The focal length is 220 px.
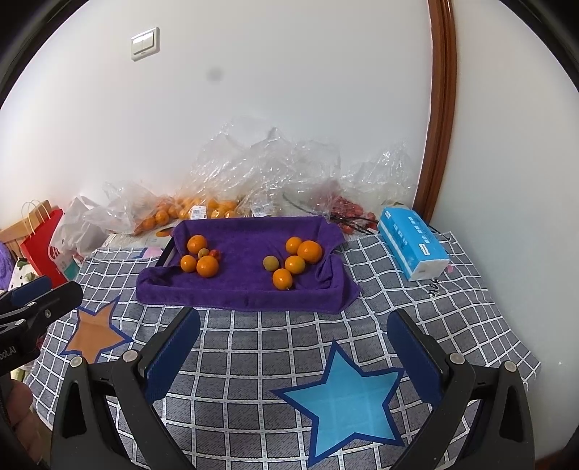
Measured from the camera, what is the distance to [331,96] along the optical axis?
1.481ft

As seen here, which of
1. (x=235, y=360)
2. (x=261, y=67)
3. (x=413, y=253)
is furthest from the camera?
(x=261, y=67)

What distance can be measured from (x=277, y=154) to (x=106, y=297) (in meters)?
0.460

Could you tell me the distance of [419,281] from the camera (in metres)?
0.362

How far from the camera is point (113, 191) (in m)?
0.369

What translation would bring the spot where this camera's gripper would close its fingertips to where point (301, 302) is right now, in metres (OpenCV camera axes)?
(0.012, 0.046, 0.188)

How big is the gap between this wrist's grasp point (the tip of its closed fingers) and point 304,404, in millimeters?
169

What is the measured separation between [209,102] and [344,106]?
33.5cm

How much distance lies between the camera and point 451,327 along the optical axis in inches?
10.72

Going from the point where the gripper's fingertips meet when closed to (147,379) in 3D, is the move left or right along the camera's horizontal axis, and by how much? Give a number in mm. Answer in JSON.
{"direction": "left", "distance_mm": 50}

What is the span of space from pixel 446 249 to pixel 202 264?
524 millimetres

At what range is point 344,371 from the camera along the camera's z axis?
0.810ft

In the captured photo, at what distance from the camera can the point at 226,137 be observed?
16.38 inches

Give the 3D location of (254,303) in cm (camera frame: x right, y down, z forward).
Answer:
(-5.7, 8.5, 31.9)

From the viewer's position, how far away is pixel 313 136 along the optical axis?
0.515m

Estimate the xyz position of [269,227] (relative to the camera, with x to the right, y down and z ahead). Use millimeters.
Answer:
(-51, -38, 472)

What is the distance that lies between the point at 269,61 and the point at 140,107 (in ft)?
1.183

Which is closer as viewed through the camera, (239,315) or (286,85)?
(239,315)

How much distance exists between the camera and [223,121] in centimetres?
47.4

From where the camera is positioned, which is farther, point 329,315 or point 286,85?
point 286,85

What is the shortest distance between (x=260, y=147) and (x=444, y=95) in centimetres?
52.7

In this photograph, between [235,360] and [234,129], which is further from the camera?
[234,129]

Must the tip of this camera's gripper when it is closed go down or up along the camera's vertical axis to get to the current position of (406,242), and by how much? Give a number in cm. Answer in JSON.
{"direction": "up", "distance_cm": 4.3}

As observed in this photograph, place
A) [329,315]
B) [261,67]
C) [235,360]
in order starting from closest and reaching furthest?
1. [235,360]
2. [329,315]
3. [261,67]

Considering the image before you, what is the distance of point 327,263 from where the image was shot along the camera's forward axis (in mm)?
366

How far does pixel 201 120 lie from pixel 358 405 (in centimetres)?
64.7

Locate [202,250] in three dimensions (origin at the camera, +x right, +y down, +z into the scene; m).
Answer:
(-0.175, 0.008, 0.404)
